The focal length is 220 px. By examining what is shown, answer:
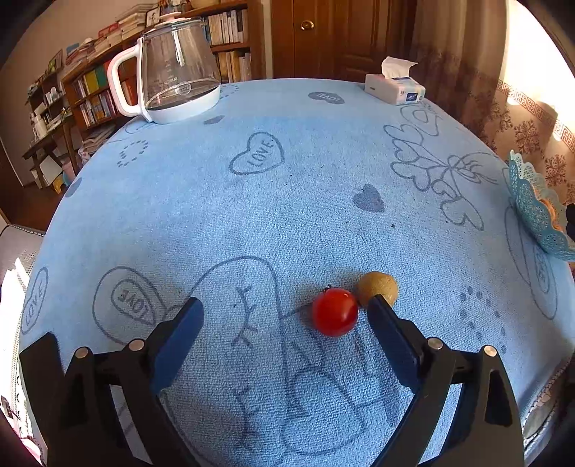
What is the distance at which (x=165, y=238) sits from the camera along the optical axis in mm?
161

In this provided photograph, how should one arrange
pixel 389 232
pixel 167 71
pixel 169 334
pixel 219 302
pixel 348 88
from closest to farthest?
pixel 169 334 < pixel 219 302 < pixel 389 232 < pixel 167 71 < pixel 348 88

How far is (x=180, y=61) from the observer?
0.822 ft

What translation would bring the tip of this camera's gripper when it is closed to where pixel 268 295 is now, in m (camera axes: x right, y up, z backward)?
(-0.010, -0.002, -0.006)

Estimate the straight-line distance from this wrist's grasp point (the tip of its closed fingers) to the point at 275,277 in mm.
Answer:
17

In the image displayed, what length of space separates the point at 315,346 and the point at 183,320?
0.073m

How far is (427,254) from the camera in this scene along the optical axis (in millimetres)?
152

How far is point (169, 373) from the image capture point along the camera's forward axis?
0.068 meters

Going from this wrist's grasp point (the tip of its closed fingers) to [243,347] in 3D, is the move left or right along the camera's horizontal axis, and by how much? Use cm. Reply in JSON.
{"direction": "left", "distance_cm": 2.4}

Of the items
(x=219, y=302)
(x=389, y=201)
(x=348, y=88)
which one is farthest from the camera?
(x=348, y=88)

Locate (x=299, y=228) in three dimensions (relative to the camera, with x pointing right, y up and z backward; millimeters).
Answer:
(11, 6, -168)

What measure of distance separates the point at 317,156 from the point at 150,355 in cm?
22.8

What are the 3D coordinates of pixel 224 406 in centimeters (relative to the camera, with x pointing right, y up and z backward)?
(-3.3, -9.2, -9.1)

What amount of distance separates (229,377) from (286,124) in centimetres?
28.9

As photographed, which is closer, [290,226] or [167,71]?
[290,226]

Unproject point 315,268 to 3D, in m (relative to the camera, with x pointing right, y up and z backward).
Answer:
(0.020, -0.021, -0.148)

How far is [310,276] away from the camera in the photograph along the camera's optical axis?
145mm

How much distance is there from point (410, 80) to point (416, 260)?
46.6 centimetres

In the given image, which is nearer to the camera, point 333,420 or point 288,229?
point 333,420

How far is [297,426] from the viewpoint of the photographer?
3.33 inches

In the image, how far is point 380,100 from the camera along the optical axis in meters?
0.365

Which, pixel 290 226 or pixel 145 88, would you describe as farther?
pixel 145 88

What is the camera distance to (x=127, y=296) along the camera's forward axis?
129 millimetres

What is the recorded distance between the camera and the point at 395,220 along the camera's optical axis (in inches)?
6.83

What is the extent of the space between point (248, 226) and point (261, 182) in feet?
0.173

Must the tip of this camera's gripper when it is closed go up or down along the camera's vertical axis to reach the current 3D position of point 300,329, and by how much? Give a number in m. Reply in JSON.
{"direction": "down", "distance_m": 0.020}

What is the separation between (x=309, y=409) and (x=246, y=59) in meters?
1.306
